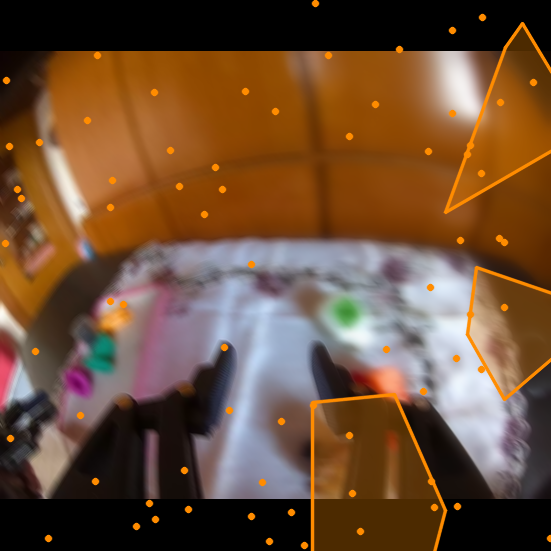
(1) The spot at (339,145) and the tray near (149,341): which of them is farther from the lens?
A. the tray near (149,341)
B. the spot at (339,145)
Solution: B
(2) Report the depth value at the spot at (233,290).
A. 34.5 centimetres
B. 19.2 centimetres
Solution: A
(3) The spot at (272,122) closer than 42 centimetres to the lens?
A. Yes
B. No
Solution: A
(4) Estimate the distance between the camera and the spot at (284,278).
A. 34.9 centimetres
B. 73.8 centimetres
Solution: A
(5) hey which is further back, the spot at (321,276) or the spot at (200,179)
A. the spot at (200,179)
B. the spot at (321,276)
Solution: A
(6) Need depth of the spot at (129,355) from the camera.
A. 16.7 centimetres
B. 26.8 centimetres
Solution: B
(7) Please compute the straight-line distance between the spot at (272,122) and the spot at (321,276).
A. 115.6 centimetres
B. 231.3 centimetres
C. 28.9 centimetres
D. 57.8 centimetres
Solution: C
